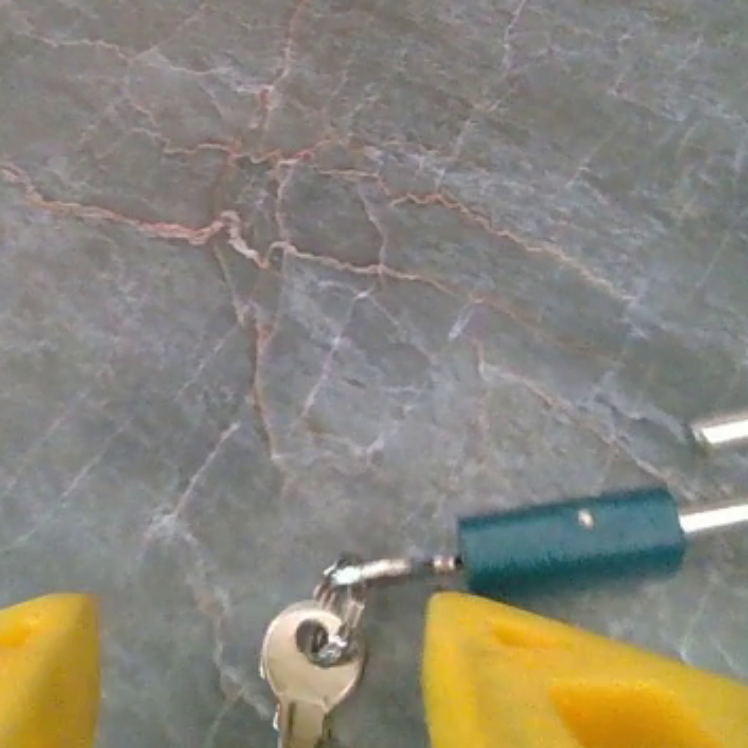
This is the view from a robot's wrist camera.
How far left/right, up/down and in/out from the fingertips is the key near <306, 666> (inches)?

Right 0.2 in / down 0.9 in / forward 0.6 in

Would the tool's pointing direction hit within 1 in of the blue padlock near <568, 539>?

No

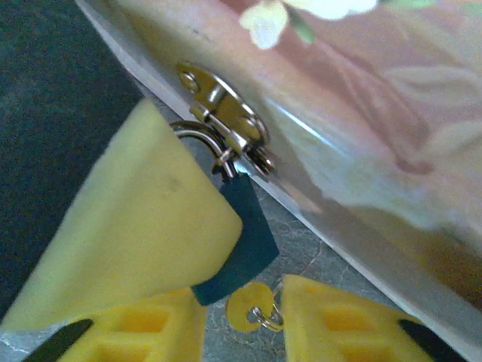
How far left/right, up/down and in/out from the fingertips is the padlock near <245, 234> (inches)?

Left 0.0 in / up 1.2 in / back 0.5 in

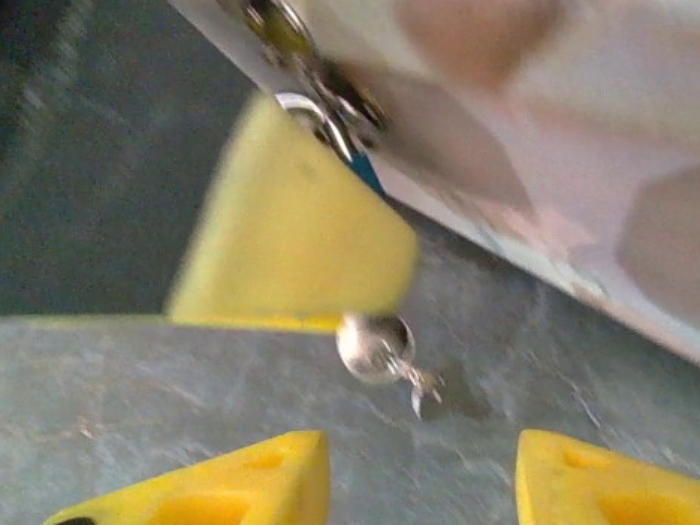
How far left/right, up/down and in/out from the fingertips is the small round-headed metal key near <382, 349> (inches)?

Left 0.3 in / up 0.2 in / forward 0.8 in

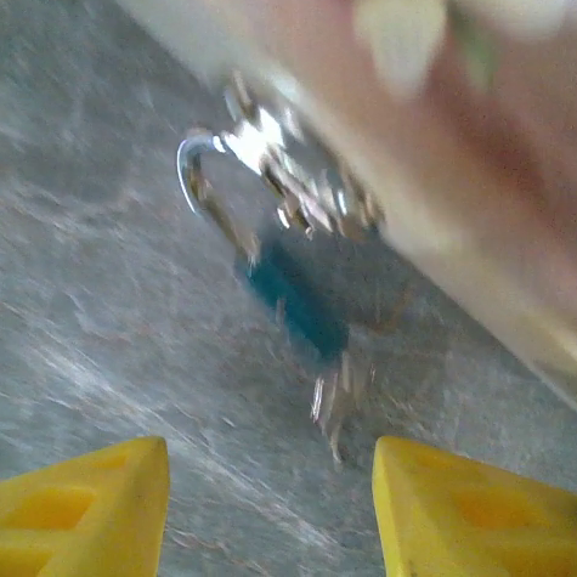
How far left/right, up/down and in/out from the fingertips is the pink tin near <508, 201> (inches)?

Right 2.3 in / up 1.6 in / forward 1.8 in

